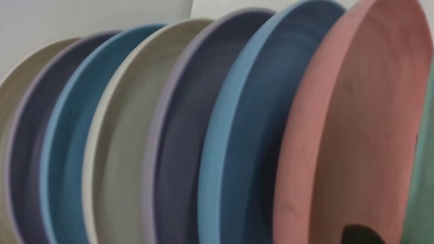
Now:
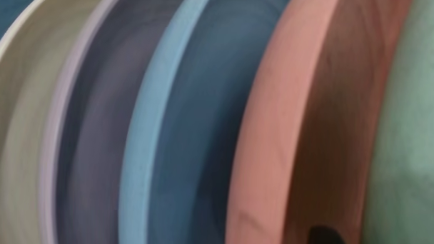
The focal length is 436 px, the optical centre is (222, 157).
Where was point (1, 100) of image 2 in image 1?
[106, 129]
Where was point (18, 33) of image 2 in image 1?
[119, 81]
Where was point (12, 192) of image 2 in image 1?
[113, 197]
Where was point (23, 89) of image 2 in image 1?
[120, 120]
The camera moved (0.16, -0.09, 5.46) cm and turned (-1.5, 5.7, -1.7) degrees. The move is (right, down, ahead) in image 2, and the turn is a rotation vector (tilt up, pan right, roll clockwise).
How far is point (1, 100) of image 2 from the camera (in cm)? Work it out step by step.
Match in image 1: (106, 129)
Lens distortion: small
Without the rotation = (106, 129) rotated by (1.5, -5.7, 1.7) degrees = (59, 112)
Shift in x = 59 − 1 = 58 px
Pixels from centre = 59 − 222 = -163 px
Depth = (focal length × move right − pixels from centre × move ahead) / shift = (436 × 0.16 − (-163) × 5.46) / 58 = (69.76 − (-889.98)) / 58 = 959.74 / 58 = 16.5 cm
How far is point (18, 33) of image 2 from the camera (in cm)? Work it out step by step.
Match in image 1: (119, 81)
Lens distortion: small
Without the rotation = (119, 81) rotated by (1.5, -5.7, 1.7) degrees = (74, 63)
Shift in x = 74 − 18 = 56 px
Pixels from centre = 74 − 222 = -148 px
Depth = (focal length × move right − pixels from centre × move ahead) / shift = (436 × 0.16 − (-148) × 5.46) / 56 = (69.76 − (-808.08)) / 56 = 877.84 / 56 = 15.7 cm
